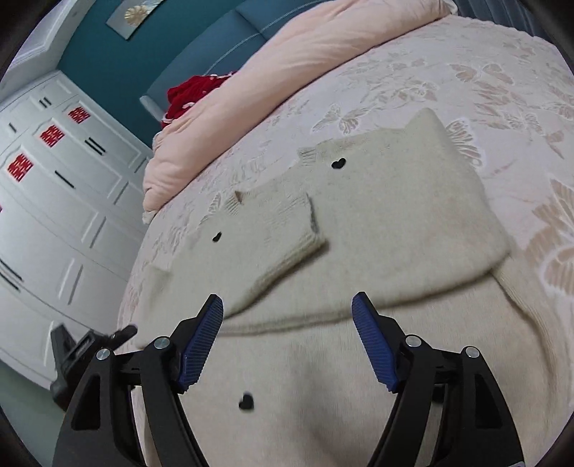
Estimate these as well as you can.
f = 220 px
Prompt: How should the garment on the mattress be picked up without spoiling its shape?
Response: Grip it gently through its layers and lift slowly so the soft fabric doesn't stretch or unfold.

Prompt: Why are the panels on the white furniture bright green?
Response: They aren't green; they're red.

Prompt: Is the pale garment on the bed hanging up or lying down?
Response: Lying down, partly folded.

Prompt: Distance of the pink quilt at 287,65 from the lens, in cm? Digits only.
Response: 55.6

